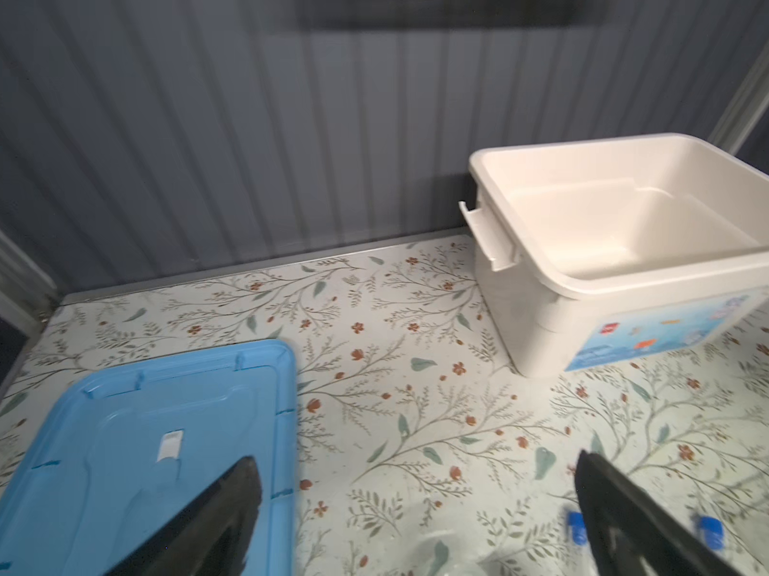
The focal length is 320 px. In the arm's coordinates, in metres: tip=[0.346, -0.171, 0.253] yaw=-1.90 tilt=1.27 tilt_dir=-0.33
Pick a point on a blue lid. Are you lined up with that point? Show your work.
Blue lid: pixel (144, 433)
Where the gripper would land if lowered straight down: below the picture
Error right in the picture ≈ -0.278 m
Error up in the picture ≈ 0.113 m
Picture right, in the arm's axes = (cos(yaw), sin(yaw)) = (cos(-1.90), sin(-1.90)) = (-0.323, -0.946)
Picture up, in the arm's axes = (-sin(yaw), cos(yaw)) = (0.946, -0.323)
Move = error right × picture right + error up × picture up = -0.278 × (-0.323, -0.946) + 0.113 × (0.946, -0.323) = (0.197, 0.226) m
Target = tip + move = (0.346, -0.171) + (0.197, 0.226) = (0.543, 0.055) m
Length of the move = √(0.197² + 0.226²) = 0.300 m
Lined up (within 0.02 m)? 0.300 ≥ 0.02, so no
